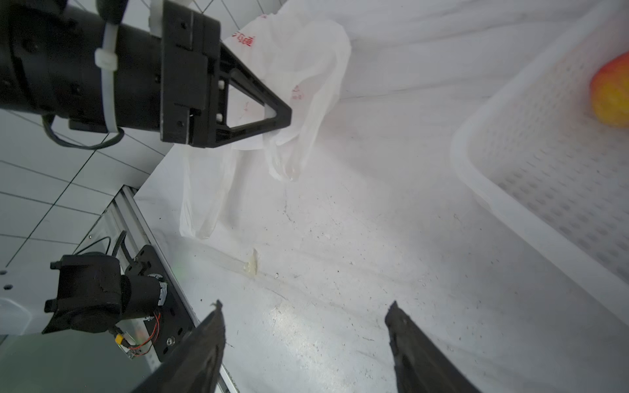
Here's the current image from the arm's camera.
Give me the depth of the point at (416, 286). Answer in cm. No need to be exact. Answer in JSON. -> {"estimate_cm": 26}
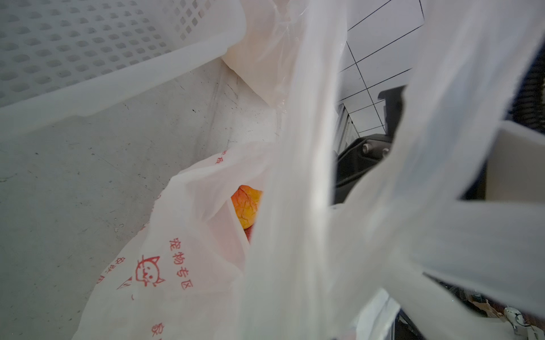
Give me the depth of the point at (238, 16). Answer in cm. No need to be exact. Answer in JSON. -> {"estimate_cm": 22}
